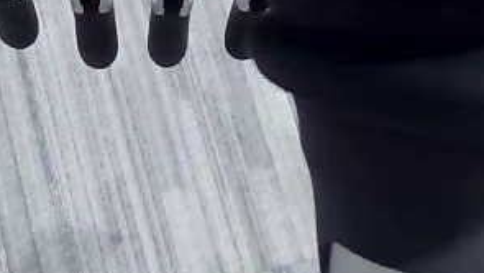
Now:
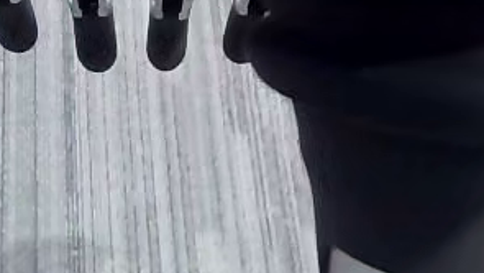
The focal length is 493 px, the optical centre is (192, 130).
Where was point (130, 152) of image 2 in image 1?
[93, 136]
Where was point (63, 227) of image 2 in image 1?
[50, 211]
